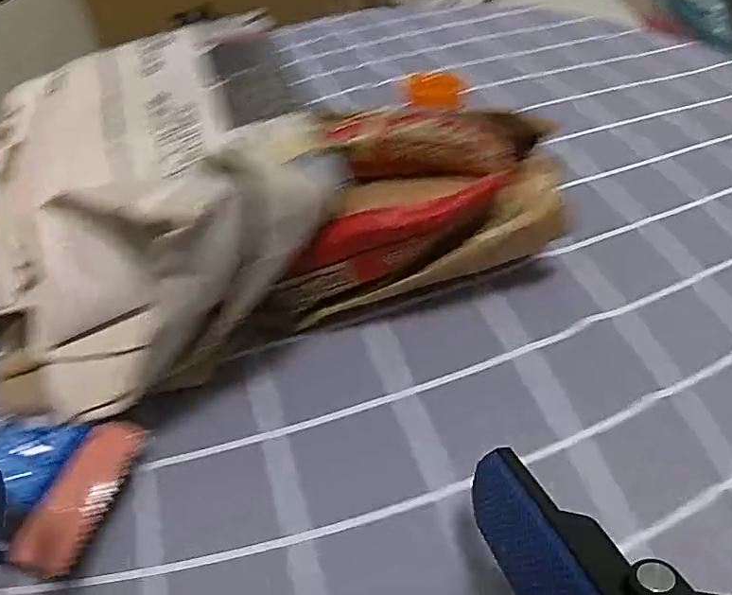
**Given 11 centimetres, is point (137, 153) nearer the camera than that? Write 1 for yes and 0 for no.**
0

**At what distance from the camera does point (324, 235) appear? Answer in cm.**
17.0 centimetres

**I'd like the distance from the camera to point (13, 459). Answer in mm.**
133 millimetres

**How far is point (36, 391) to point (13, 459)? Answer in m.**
0.040 metres

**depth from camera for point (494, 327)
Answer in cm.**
18.0 centimetres

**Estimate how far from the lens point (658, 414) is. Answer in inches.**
5.9 inches

